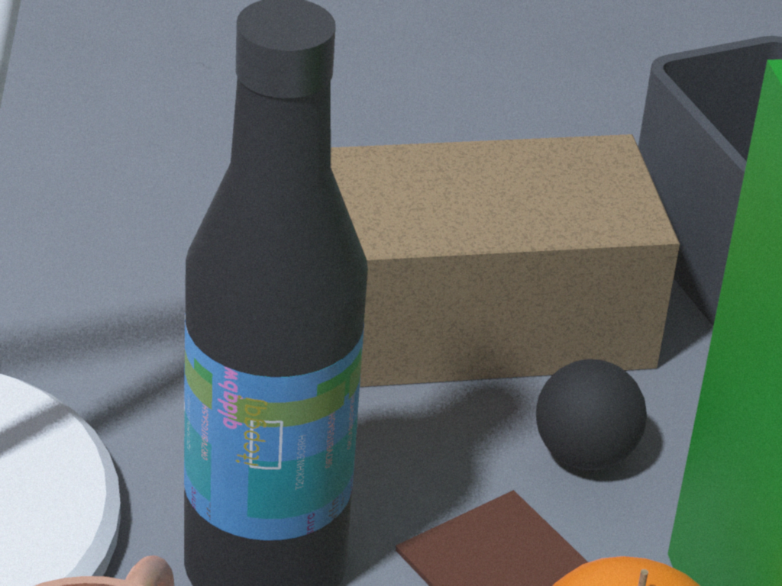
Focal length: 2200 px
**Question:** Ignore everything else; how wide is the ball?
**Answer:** The ball has a width of 4.2 centimetres.

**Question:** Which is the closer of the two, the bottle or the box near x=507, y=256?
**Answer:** Between the bottle and the box near x=507, y=256, the lens is nearest to the bottle.

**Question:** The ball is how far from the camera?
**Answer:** The z-distance from the camera to the ball is 83.0 centimetres.

